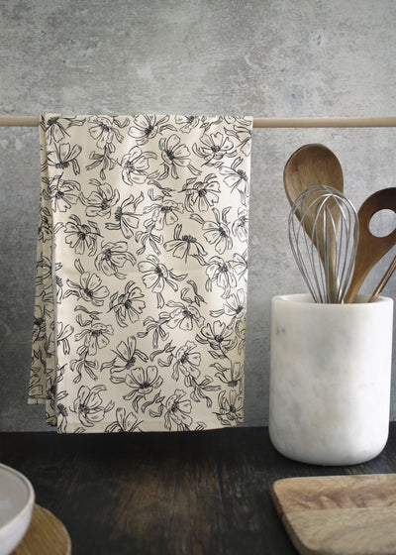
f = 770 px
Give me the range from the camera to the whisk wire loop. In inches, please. About 32.2 inches.
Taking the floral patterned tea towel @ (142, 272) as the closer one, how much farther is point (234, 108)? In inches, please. About 5.2 inches.
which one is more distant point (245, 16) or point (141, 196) Point (245, 16).
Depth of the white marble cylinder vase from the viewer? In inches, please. About 31.0 inches.
